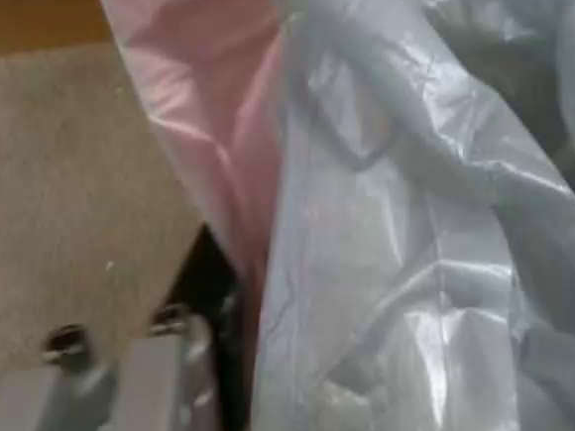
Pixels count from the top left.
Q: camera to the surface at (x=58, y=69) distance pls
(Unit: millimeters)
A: ~457 mm
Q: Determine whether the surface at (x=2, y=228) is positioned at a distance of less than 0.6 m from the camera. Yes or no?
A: yes
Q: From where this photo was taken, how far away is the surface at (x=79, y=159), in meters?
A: ~0.436 m
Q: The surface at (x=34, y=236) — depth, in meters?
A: ~0.414 m
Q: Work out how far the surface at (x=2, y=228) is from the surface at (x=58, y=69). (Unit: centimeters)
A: ~11.5 cm
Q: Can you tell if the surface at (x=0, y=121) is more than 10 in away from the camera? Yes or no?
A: yes
